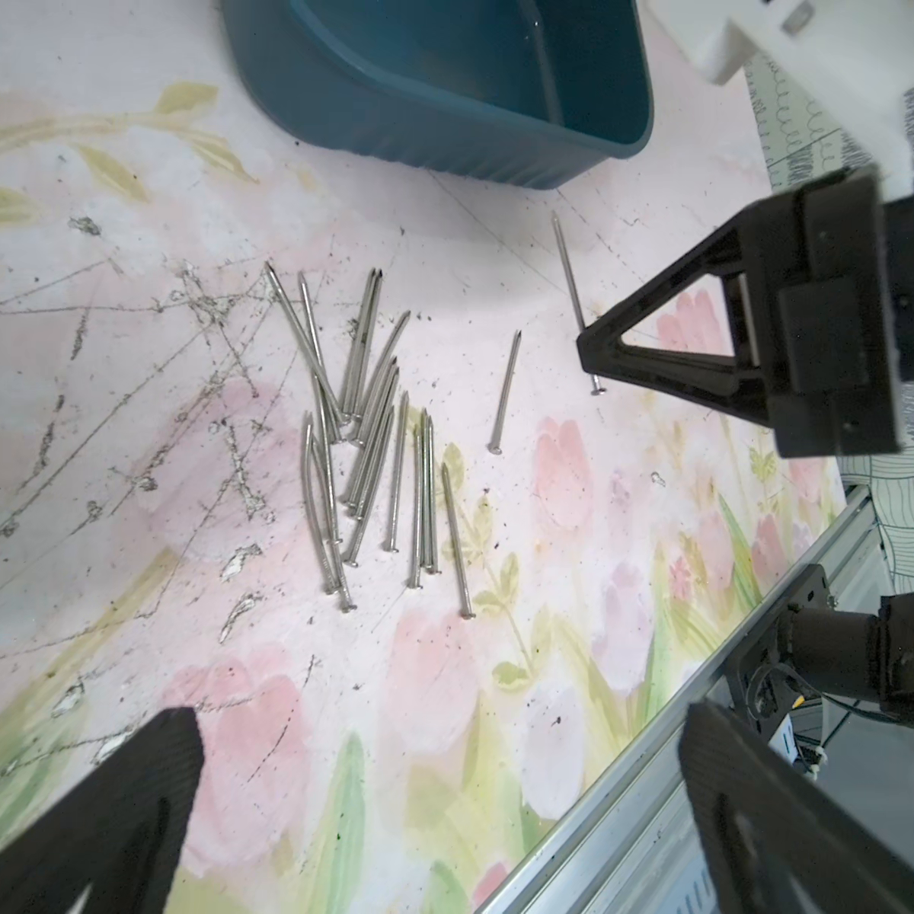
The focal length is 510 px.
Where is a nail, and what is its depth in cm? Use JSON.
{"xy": [493, 445], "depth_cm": 29.0}
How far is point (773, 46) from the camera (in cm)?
13.9
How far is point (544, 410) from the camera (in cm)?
31.9
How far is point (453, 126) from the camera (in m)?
0.23
